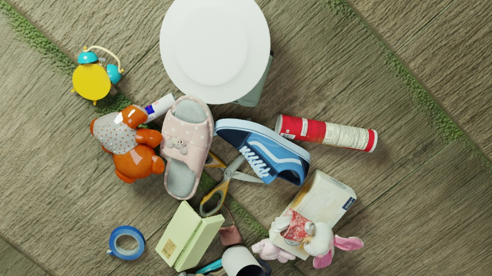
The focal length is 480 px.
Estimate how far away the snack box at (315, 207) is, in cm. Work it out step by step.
Edge pixels: (339, 180), (285, 251)
Real size parallel to the image plane ≈ 21.2 cm
Apparent size = √((339 − 285)² + (251 − 180)²) = 89 px
Distance = focal length × real size ÷ apparent size = 480 × 21.2 ÷ 89 = 114.3 cm
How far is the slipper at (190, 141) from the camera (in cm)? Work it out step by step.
Edge pixels: (198, 99), (169, 194)
Real size parallel to the image plane ≈ 22.4 cm
Apparent size = √((198 − 169)² + (194 − 99)²) = 99 px
Distance = focal length × real size ÷ apparent size = 480 × 22.4 ÷ 99 = 108.6 cm
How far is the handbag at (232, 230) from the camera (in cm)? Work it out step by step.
Edge pixels: (223, 204), (239, 243)
Real size parallel to the image plane ≈ 10.5 cm
Apparent size = √((239 − 223)² + (243 − 204)²) = 42 px
Distance = focal length × real size ÷ apparent size = 480 × 10.5 ÷ 42 = 120.0 cm
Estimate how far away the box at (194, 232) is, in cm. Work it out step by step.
Edge pixels: (212, 215), (180, 272)
Real size parallel to the image plane ≈ 16.0 cm
Apparent size = √((212 − 180)² + (272 − 215)²) = 65 px
Distance = focal length × real size ÷ apparent size = 480 × 16.0 ÷ 65 = 118.2 cm
